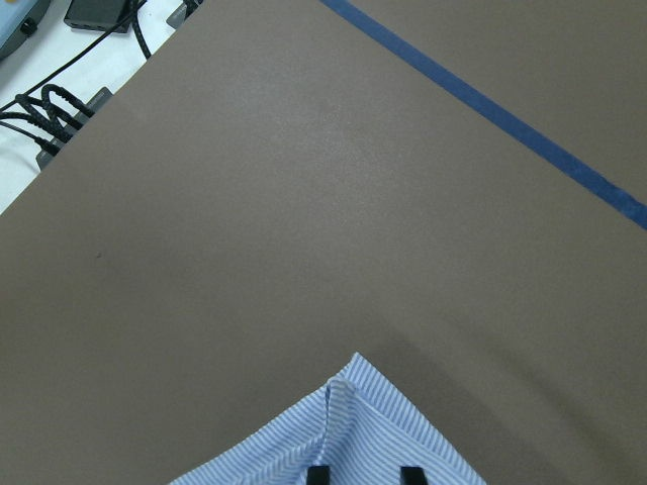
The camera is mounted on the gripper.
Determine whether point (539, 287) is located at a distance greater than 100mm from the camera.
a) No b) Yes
b
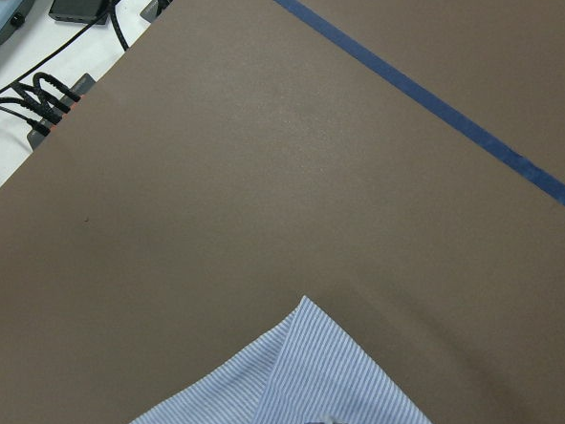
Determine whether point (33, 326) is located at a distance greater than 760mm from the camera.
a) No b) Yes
a
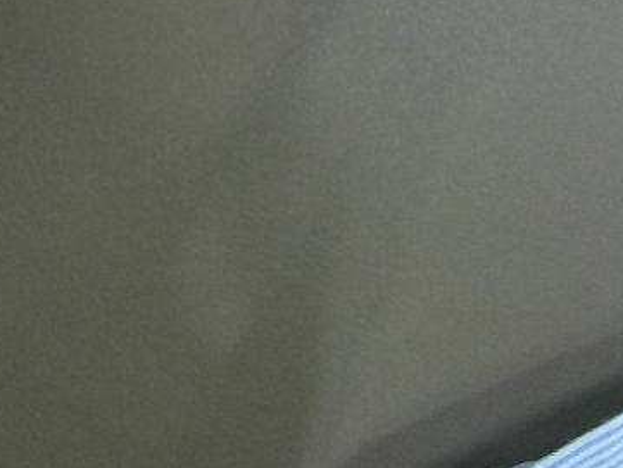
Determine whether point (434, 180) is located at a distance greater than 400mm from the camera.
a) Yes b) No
b
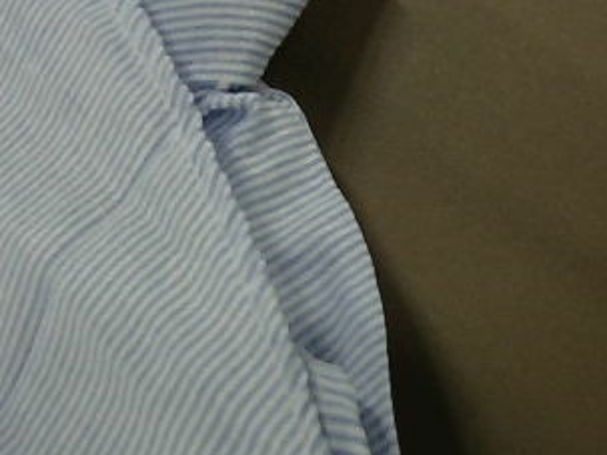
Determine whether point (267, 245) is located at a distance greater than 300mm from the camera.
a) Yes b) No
b
